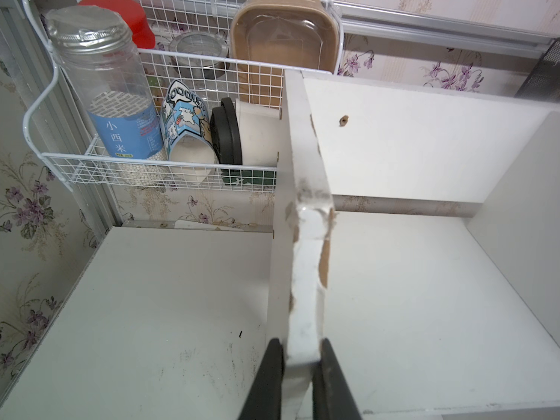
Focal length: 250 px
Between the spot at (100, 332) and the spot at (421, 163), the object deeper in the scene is the spot at (100, 332).
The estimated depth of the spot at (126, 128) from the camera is 261 millimeters.
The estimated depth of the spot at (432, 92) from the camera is 152 millimeters.
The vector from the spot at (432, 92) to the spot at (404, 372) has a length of 160 millimeters.
